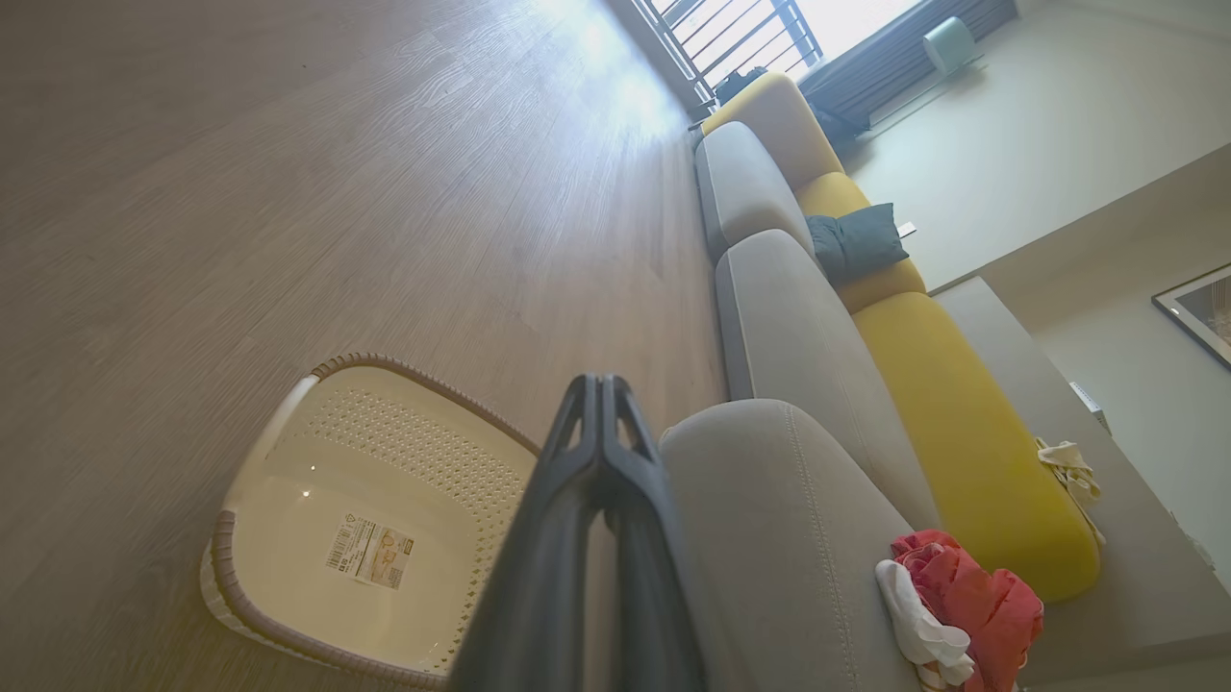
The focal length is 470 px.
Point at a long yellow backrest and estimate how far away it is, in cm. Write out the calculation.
Position in the image: (962, 424)
Opposite edges: (877, 301), (1064, 600)
Size in the image = √((1064 - 877)² + (600 - 301)²) = 353 px
True size ≈ 108.5 cm
Depth = focal length · true size / size in the image = 470 · 108.5 / 353 = 144.5 cm
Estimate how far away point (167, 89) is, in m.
0.54
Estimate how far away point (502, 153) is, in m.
1.07
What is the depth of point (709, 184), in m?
2.24
